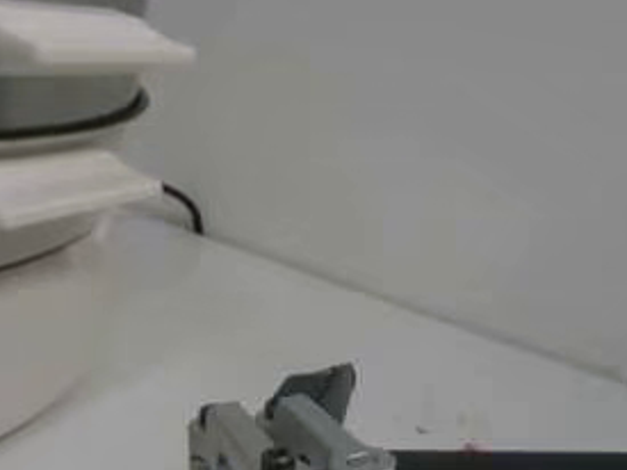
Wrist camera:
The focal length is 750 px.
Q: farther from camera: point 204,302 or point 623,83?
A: point 204,302
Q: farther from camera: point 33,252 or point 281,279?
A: point 281,279
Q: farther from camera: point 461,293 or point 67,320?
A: point 461,293
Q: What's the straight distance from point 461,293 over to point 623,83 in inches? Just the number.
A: 7.7
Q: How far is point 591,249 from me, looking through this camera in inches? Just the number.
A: 19.6
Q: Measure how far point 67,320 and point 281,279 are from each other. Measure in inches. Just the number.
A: 9.5
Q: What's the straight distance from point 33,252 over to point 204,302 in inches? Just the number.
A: 8.2
